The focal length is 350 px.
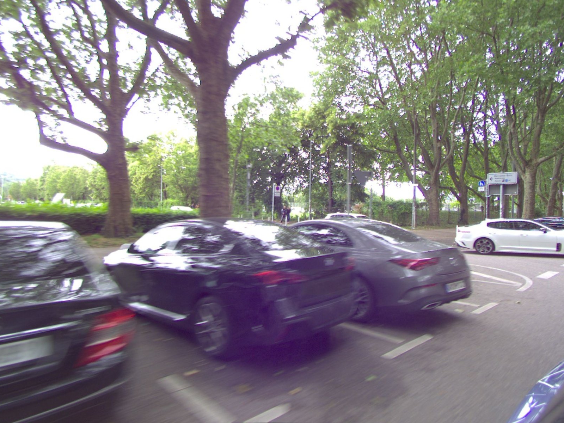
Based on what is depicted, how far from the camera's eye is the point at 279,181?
1536 inches

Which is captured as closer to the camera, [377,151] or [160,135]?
[160,135]

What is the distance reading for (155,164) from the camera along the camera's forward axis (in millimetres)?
60045

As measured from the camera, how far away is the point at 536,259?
1186 centimetres

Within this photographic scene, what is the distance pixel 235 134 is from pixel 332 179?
22.0 m

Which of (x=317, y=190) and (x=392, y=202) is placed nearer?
(x=392, y=202)

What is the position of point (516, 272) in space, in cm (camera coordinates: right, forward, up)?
(590, 908, -148)

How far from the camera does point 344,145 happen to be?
108 feet

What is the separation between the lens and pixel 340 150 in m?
32.7

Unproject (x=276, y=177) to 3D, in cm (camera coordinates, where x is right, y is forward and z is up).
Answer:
(-59, 3938, 369)

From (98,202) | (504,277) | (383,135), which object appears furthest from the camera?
(383,135)

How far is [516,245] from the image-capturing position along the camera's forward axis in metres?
13.6

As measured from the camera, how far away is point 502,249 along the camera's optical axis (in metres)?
15.2

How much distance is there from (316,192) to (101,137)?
3042 cm

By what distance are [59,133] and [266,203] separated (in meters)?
23.2

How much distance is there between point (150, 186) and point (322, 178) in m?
35.5

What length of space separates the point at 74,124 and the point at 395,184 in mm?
35901

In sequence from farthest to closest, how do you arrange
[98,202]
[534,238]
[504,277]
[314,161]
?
[314,161] → [98,202] → [534,238] → [504,277]

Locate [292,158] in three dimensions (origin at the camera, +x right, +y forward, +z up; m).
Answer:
(1.06, 35.56, 5.15)

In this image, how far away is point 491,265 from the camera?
33.7 feet

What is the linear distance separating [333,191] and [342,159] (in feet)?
9.99

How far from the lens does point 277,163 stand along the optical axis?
3459cm

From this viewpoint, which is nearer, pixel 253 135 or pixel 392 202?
pixel 253 135
